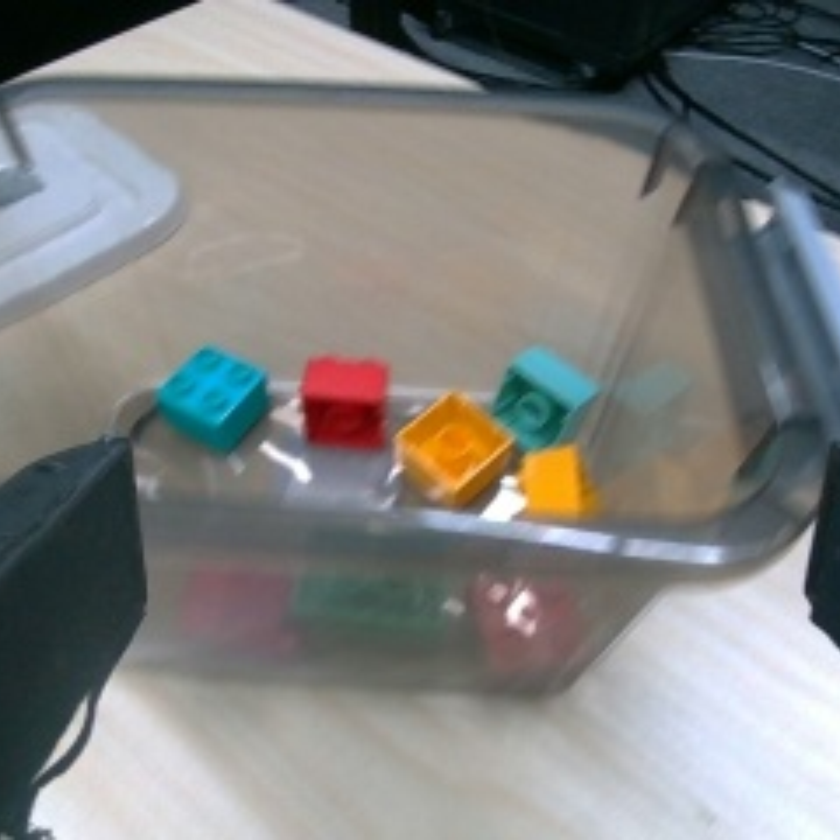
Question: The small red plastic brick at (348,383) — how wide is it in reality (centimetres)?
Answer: 3.0 centimetres wide.

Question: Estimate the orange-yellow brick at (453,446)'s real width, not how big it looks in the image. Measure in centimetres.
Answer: Somewhere near 3.8 centimetres.

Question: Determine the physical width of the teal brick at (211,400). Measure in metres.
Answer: I'd put it at 0.036 metres.

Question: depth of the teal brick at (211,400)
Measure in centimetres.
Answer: That's 29.4 centimetres.

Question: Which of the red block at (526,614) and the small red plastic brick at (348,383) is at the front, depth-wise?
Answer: The red block is closer to the camera.

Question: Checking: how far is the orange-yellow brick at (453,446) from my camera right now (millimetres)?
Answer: Its depth is about 286 millimetres.

